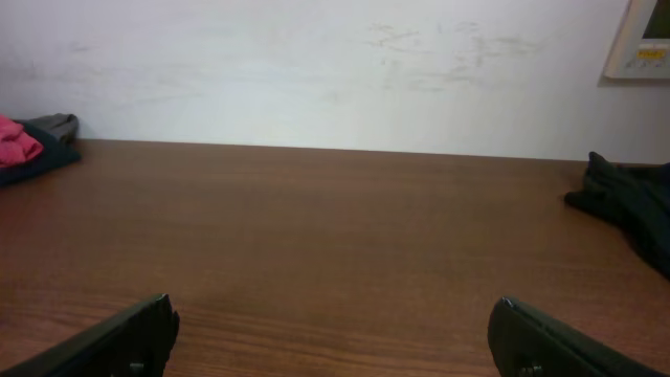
> Quick one: the spot at pixel x=196, y=282 or the spot at pixel x=646, y=79, which is farther out from the camera? Answer in JSON.
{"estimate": "spot at pixel x=646, y=79"}
> which is deeper the spot at pixel x=144, y=84 or the spot at pixel x=32, y=185
Answer in JSON.
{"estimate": "spot at pixel x=144, y=84"}
> I need to know which is nearer the camera, the spot at pixel x=380, y=195 or the spot at pixel x=113, y=332. Answer in JSON.
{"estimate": "spot at pixel x=113, y=332"}
> What distance is the spot at pixel x=656, y=137 from the camera at? (in meters) Roughly is fine. Answer in JSON.
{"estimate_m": 0.56}
> Find the distance between the spot at pixel x=380, y=195 and the spot at pixel x=32, y=185. (in meters) Roughly is fine. Answer in JSON.
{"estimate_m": 0.53}
